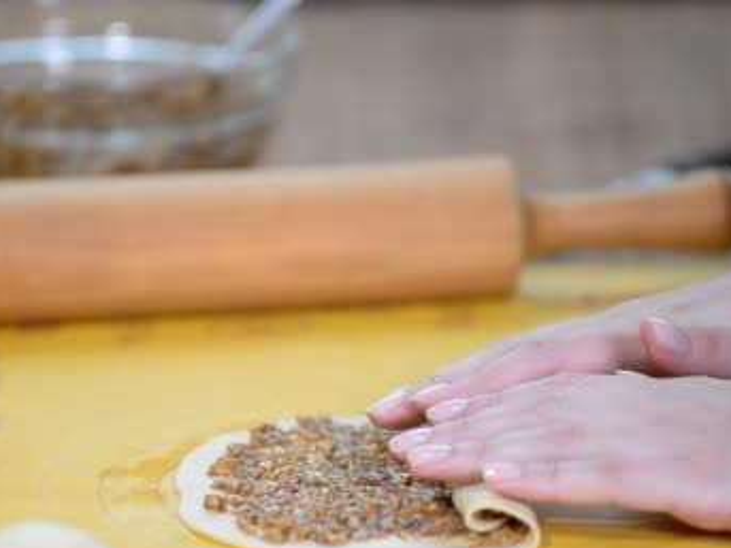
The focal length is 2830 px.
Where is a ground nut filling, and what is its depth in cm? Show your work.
Location: (335, 491)
Endpoints: (212, 465), (527, 529)
Apparent size = sqrt((527 - 212)^2 + (529 - 465)^2) = 321 px
Real size ≈ 10.2 cm
Depth = focal length * real size / apparent size = 2830 * 10.2 / 321 = 89.9 cm
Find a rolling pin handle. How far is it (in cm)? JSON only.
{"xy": [646, 216], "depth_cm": 111.8}
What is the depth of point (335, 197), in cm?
107.9
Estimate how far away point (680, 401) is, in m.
0.868
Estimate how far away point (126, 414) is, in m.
0.981
